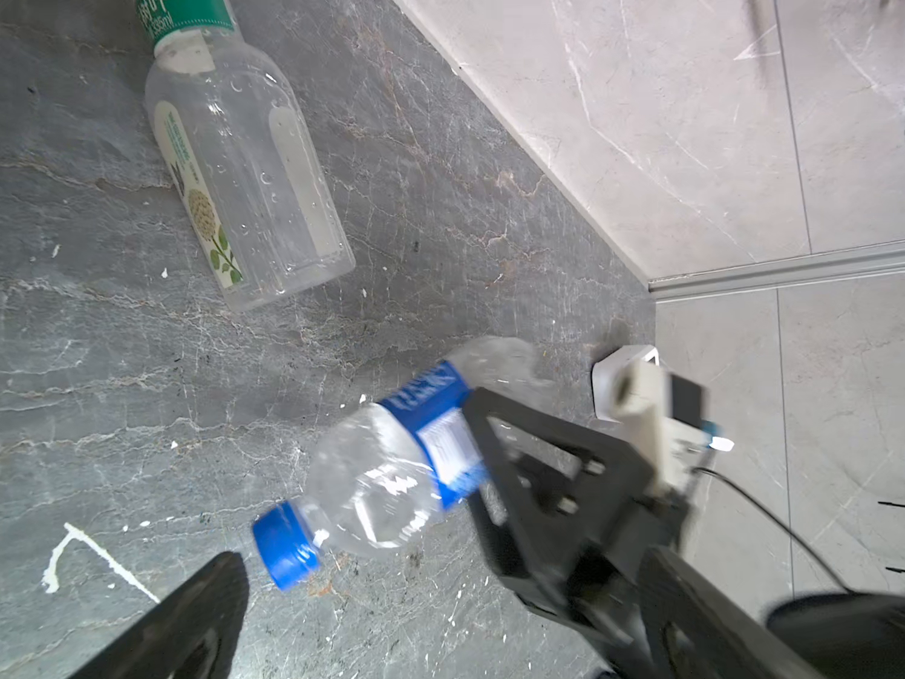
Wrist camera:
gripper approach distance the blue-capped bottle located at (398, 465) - 0.068 m.
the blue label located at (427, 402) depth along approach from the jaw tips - 0.092 m.
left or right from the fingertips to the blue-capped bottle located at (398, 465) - Left.
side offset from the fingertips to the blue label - Left: 0.006 m.
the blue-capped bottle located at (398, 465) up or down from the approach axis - Down.
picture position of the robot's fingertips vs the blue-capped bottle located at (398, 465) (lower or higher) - Lower.
